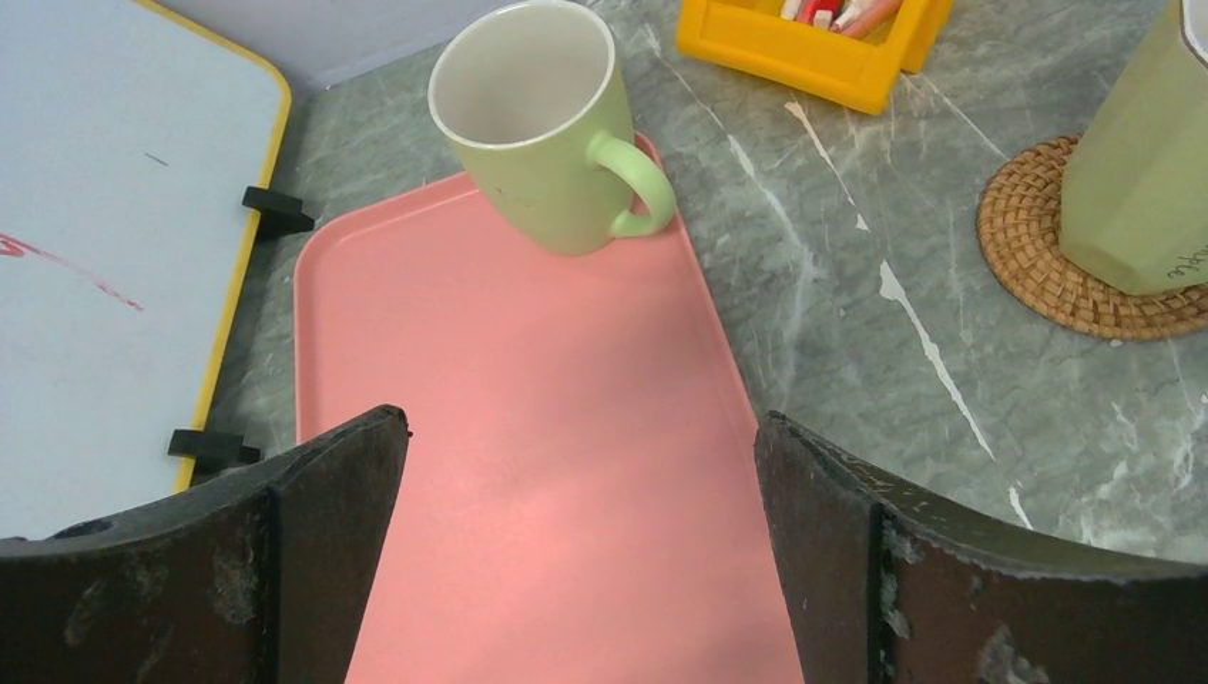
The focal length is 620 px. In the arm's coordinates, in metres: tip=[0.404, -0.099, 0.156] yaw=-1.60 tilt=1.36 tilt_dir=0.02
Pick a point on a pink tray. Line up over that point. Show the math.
Pink tray: pixel (576, 569)
Spot straight below the gripper: (654, 523)
Gap right in the image ≈ -0.035 m
Gap up in the image ≈ -0.018 m
Image right, in the arm's axes = (cos(yaw), sin(yaw)) = (cos(-1.60), sin(-1.60)) = (-0.029, -1.000)
Image up, in the arm's axes = (-sin(yaw), cos(yaw)) = (1.000, -0.029)
Move = gap right × image right + gap up × image up = -0.035 × (-0.029, -1.000) + (-0.018) × (1.000, -0.029) = (-0.017, 0.036) m
New position = tip + move = (0.404, -0.099) + (-0.017, 0.036) = (0.387, -0.063) m
Length of the move = √((-0.017)² + 0.036²) = 0.040 m
Lined up before the move (within 0.02 m)? 0.040 ≥ 0.02, so no
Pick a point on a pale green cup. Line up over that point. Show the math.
Pale green cup: pixel (526, 86)
Spot straight below the gripper: (654, 523)
Gap right in the image ≈ -0.046 m
Gap up in the image ≈ 0.191 m
Image right, in the arm's axes = (cos(yaw), sin(yaw)) = (cos(-1.60), sin(-1.60)) = (-0.029, -1.000)
Image up, in the arm's axes = (-sin(yaw), cos(yaw)) = (1.000, -0.029)
Move = gap right × image right + gap up × image up = -0.046 × (-0.029, -1.000) + 0.191 × (1.000, -0.029) = (0.192, 0.040) m
New position = tip + move = (0.404, -0.099) + (0.192, 0.040) = (0.596, -0.059) m
Length of the move = √(0.192² + 0.040²) = 0.196 m
Lined up before the move (within 0.02 m)? 0.196 ≥ 0.02, so no
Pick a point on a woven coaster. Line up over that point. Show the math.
Woven coaster: pixel (1059, 291)
Spot straight below the gripper: (654, 523)
Gap right in the image ≈ 0.182 m
Gap up in the image ≈ 0.092 m
Image right, in the arm's axes = (cos(yaw), sin(yaw)) = (cos(-1.60), sin(-1.60)) = (-0.029, -1.000)
Image up, in the arm's axes = (-sin(yaw), cos(yaw)) = (1.000, -0.029)
Move = gap right × image right + gap up × image up = 0.182 × (-0.029, -1.000) + 0.092 × (1.000, -0.029) = (0.087, -0.185) m
New position = tip + move = (0.404, -0.099) + (0.087, -0.185) = (0.491, -0.284) m
Length of the move = √(0.087² + (-0.185)²) = 0.204 m
Lined up before the move (within 0.02 m)? 0.204 ≥ 0.02, so no
